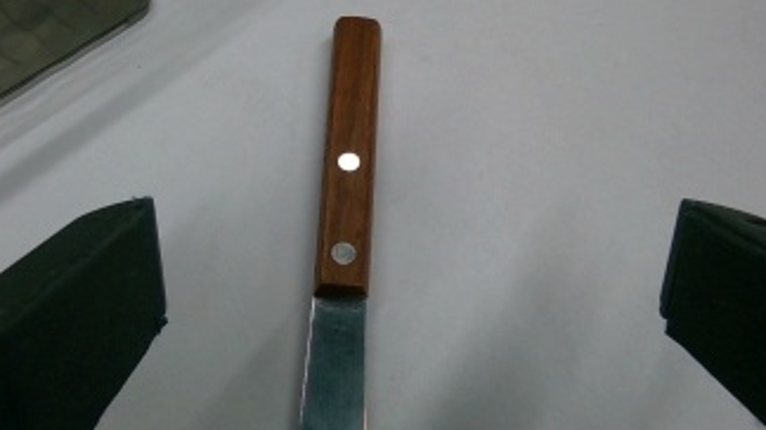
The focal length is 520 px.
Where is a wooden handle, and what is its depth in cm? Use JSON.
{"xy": [343, 225], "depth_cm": 13.0}
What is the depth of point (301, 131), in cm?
16.0
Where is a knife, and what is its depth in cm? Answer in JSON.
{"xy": [334, 409], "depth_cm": 11.1}
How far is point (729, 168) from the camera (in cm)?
16.2
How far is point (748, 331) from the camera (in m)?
0.071
